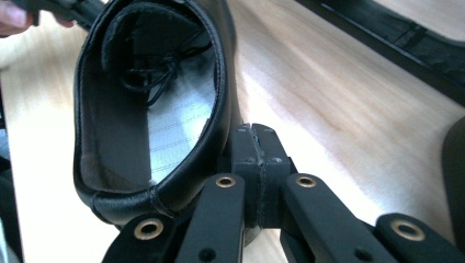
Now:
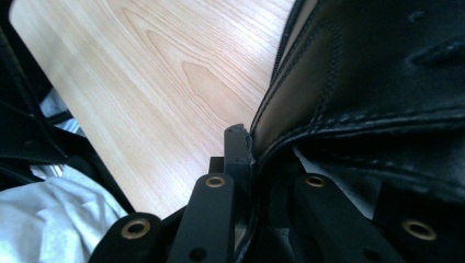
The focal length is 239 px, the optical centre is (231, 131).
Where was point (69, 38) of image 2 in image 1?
[36, 52]
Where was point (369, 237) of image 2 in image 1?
on the gripper
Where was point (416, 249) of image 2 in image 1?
on the gripper
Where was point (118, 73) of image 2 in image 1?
[65, 95]
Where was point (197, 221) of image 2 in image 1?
on the gripper
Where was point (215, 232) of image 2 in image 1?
on the gripper
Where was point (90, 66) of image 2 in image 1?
[43, 81]
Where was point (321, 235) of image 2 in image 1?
on the gripper
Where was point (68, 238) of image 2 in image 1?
out of view
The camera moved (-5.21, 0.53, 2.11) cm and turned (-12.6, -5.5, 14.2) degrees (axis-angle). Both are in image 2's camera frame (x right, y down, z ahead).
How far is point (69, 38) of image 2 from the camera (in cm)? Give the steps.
In image 1: (36, 52)
Lens distortion: small
Without the rotation = (36, 52) rotated by (12.6, 5.5, -14.2) degrees = (39, 48)
Shift in x = 39 − 69 = -30 px
Pixels from centre = 39 − 231 = -192 px
Depth = (focal length × move right − pixels from centre × move ahead) ÷ shift = (239 × (-5.21) − (-192) × 2.11) ÷ (-30) = (-1245.19 − (-405.12)) ÷ (-30) = -840.07 ÷ (-30) = 28.0 cm
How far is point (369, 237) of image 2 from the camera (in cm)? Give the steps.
In image 1: it moves with the camera, so can't triangulate
Depth by eye ≈ 5.3 cm
